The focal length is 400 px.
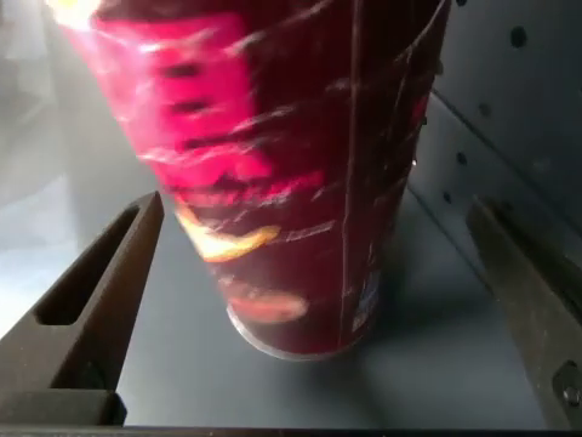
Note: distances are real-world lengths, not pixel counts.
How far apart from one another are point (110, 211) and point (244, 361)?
107 mm

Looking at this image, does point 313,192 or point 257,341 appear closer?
point 313,192

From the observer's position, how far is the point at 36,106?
0.844 feet

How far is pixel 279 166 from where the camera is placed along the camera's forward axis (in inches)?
2.82

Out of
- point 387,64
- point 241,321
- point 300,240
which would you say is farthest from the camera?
point 241,321

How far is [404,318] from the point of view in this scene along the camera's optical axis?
168mm

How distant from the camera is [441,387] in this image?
153 mm

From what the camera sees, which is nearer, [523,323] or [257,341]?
[523,323]

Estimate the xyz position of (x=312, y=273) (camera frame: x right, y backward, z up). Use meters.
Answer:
(0.006, -0.104, -0.015)

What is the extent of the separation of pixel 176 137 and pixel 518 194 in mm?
116

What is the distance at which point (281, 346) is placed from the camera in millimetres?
152

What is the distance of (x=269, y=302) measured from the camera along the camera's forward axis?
0.118m

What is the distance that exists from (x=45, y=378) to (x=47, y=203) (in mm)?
178

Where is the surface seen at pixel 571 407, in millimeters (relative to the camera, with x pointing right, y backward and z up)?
(55, -77, -37)

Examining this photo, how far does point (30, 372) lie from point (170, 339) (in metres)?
0.109

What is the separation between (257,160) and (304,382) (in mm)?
117

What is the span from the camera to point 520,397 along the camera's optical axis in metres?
0.148

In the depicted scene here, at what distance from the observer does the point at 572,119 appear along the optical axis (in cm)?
10.5

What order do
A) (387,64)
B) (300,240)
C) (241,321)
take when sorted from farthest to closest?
(241,321) → (300,240) → (387,64)

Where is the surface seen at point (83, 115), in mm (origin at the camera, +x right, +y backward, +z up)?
(-132, -249, 65)

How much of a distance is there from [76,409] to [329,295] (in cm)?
7.2

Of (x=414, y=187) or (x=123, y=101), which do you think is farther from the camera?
(x=414, y=187)

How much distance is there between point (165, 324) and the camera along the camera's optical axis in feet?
0.576
